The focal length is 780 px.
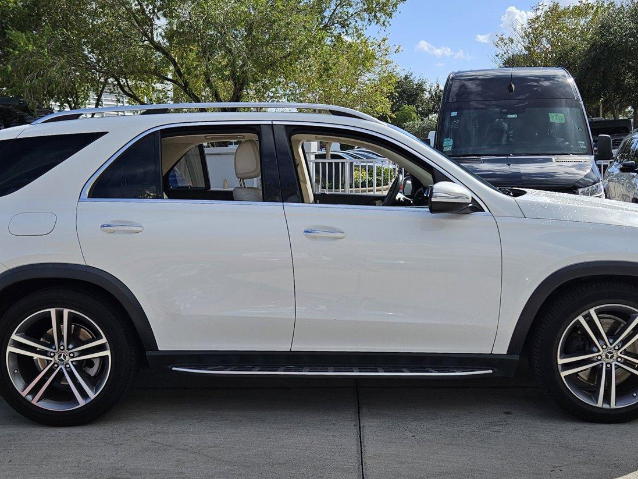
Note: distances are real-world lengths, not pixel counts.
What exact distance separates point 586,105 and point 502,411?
45.3 m

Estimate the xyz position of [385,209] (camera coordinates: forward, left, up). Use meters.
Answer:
(4.33, -0.37, 0.16)

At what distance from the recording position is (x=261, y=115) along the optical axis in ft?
15.0

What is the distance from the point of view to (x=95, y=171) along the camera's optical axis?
176 inches

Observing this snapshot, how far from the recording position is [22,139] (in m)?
4.56

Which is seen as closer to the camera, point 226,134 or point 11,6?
point 226,134

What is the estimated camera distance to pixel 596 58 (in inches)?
1532

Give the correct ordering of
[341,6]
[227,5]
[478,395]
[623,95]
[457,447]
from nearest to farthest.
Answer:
1. [457,447]
2. [478,395]
3. [227,5]
4. [341,6]
5. [623,95]

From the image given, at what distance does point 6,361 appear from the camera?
437 centimetres

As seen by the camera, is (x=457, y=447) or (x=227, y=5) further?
(x=227, y=5)

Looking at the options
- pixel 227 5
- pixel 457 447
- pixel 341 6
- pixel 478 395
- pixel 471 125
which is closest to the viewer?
pixel 457 447

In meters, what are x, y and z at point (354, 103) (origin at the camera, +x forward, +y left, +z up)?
(39.49, -1.79, 6.86)

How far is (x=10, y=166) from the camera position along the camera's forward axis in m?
4.52

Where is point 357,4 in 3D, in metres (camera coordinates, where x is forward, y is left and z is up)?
(23.75, -1.16, 7.09)

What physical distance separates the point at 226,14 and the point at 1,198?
1623 cm

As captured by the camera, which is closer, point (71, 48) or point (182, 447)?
point (182, 447)

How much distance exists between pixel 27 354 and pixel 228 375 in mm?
1133

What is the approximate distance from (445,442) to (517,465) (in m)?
0.44

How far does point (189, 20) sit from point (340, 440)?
18.1 meters

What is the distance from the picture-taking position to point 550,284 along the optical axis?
4.22m

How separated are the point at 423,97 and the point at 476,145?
6362 centimetres

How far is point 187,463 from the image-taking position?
392cm

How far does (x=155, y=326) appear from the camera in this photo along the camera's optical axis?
435cm
